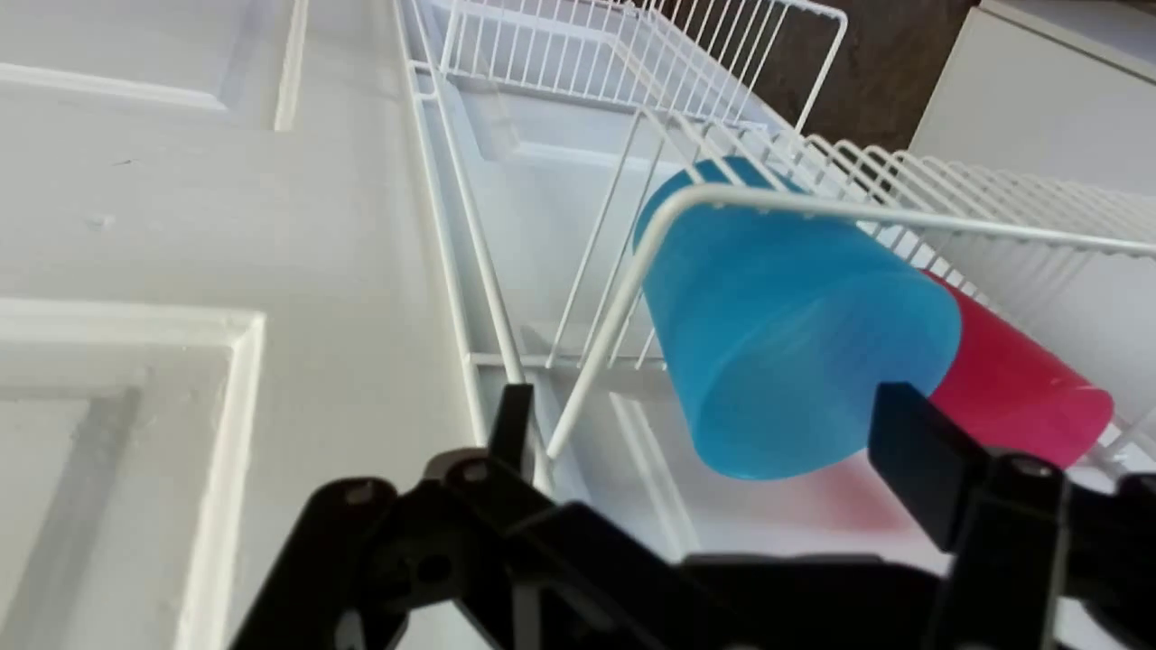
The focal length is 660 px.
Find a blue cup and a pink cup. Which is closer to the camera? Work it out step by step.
Blue cup: pixel (797, 314), depth: about 16.5 cm
Pink cup: pixel (1013, 395), depth: about 21.4 cm
Comparison: 16.5 < 21.4
Closer to the camera: blue cup
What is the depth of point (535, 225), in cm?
36.9
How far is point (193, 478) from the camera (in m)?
0.20
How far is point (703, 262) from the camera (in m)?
0.19
